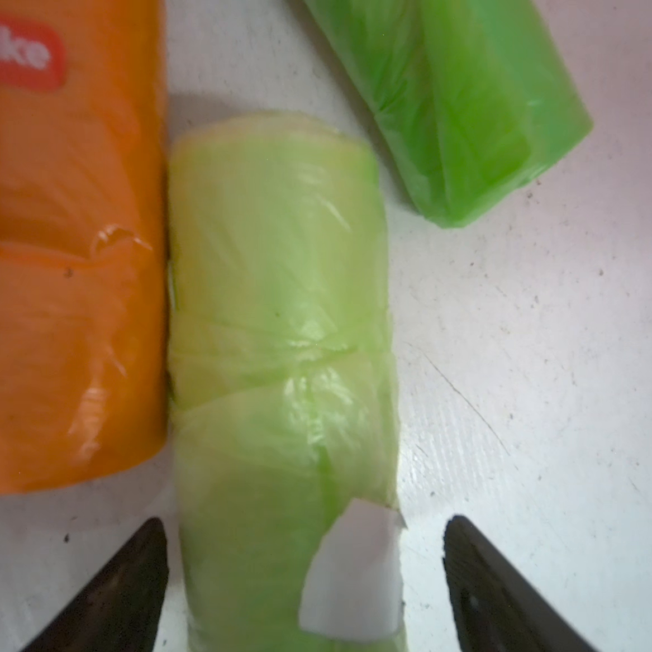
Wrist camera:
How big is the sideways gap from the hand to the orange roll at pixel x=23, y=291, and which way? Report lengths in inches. left: 2 in
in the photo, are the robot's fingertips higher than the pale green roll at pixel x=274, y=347 no
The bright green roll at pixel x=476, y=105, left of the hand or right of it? right
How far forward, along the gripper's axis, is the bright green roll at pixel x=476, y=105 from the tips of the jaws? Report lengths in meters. 0.03 m
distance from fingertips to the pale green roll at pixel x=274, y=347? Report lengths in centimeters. 6 cm
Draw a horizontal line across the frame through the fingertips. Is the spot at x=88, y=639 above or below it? below
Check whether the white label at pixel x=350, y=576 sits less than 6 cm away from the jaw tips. yes
